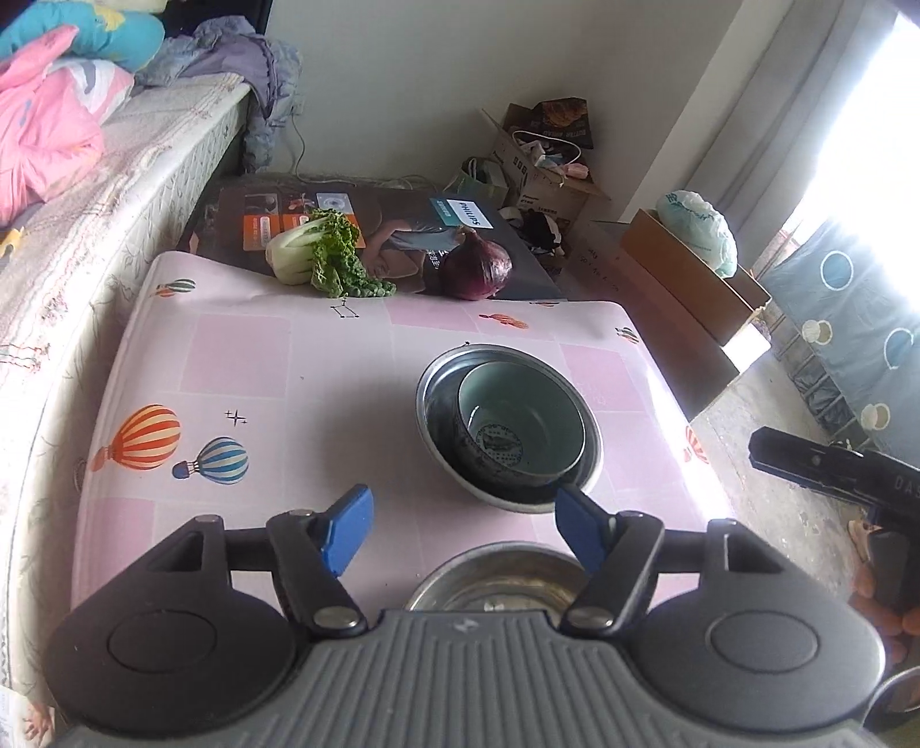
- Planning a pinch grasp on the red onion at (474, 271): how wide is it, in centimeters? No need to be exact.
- 9 centimeters
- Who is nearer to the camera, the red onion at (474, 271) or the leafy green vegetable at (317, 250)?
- the leafy green vegetable
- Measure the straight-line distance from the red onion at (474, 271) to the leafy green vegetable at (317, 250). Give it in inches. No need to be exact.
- 8 inches
